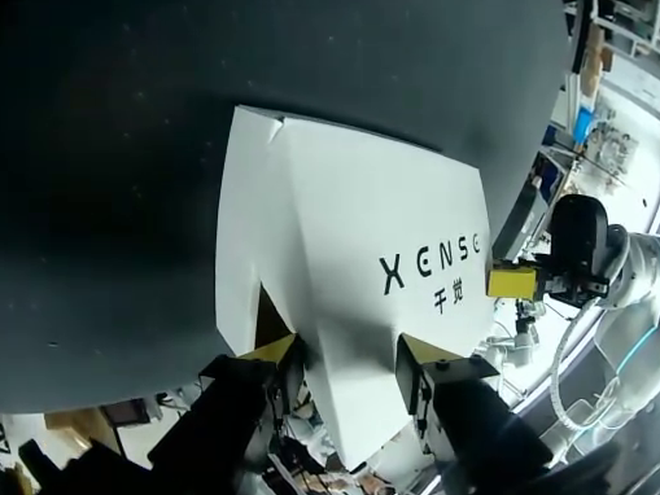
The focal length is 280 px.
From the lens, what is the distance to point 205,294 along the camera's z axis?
15.1 centimetres

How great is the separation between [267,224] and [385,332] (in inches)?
2.95

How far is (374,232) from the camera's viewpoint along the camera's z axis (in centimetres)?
12.1

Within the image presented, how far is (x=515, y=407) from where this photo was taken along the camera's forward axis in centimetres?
321.7

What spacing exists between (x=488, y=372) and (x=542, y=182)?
4037mm

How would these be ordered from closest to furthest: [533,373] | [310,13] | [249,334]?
1. [310,13]
2. [249,334]
3. [533,373]

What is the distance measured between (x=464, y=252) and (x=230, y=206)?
169mm

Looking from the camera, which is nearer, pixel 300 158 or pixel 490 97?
pixel 300 158

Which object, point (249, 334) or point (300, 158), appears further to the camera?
point (249, 334)

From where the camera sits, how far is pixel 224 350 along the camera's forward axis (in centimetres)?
18.9

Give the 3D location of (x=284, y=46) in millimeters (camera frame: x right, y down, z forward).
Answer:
(-23, -92, 99)

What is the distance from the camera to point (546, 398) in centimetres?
284.6

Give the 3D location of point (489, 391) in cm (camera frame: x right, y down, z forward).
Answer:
(4.9, 4.6, 6.6)

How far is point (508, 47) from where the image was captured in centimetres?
19.8

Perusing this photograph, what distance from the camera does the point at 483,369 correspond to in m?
0.077

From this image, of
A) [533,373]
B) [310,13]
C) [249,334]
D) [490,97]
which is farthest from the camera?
[533,373]

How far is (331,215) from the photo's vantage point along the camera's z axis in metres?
0.105

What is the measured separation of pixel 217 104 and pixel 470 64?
0.216 metres

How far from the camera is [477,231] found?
0.215m

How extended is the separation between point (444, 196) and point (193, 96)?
158 millimetres

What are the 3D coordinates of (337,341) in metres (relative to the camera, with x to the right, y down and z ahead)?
(0.003, 0.039, 0.109)

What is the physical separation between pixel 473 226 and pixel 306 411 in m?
1.892

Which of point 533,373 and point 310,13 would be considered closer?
point 310,13
